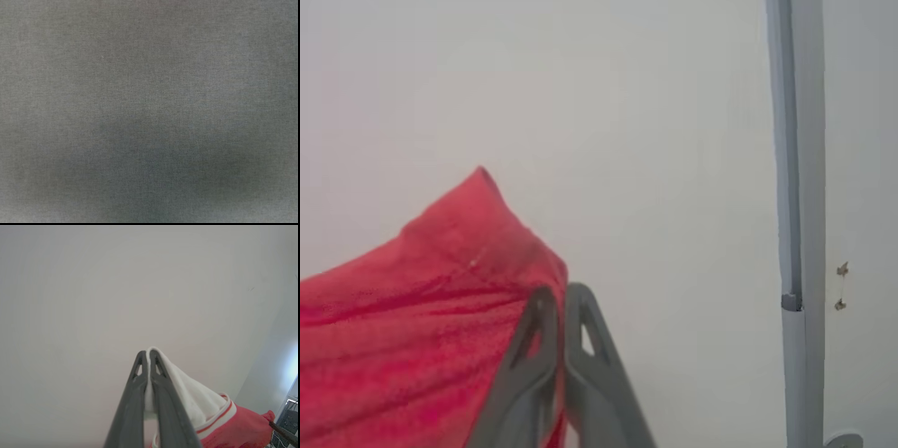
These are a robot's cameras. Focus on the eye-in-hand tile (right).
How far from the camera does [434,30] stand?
0.882ft

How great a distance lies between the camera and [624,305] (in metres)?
0.35

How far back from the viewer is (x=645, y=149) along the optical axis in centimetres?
31.9

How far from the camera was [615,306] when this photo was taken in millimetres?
347

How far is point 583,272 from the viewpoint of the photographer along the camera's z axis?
328mm
